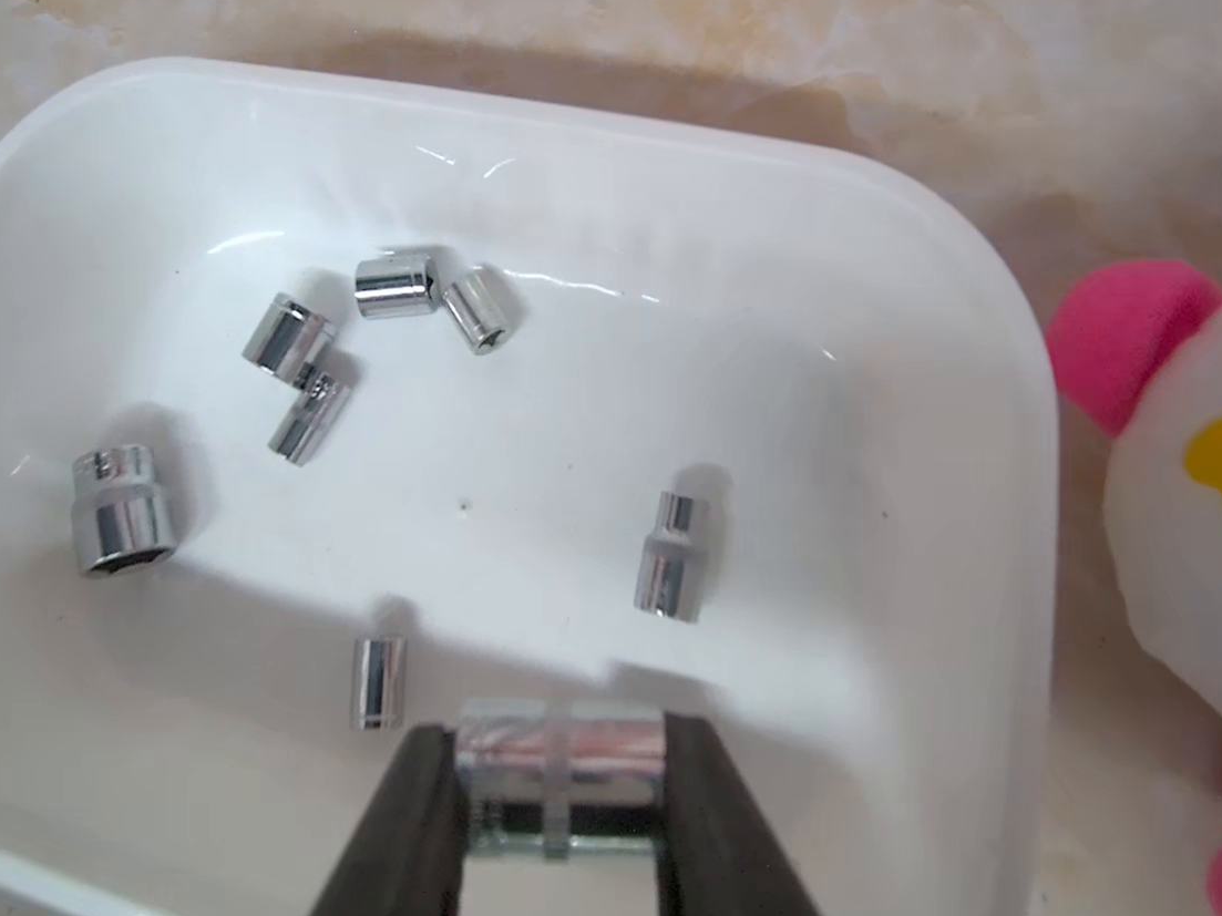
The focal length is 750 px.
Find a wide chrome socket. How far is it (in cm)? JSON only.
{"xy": [119, 500], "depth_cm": 20.4}
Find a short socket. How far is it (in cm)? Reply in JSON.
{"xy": [392, 282], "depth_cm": 21.7}
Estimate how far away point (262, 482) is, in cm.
22.0
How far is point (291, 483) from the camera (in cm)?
21.9
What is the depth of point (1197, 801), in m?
0.18
